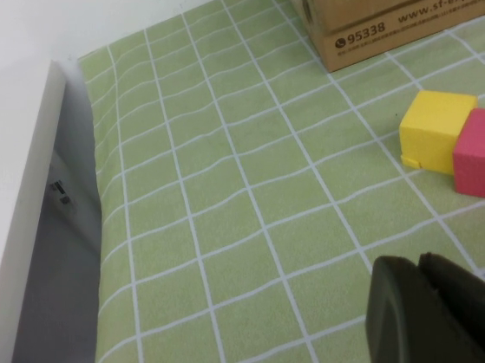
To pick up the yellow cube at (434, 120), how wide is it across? 34 millimetres.
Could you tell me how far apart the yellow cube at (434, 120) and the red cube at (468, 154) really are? 35 millimetres.
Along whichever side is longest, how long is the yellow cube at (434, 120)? 49 millimetres.
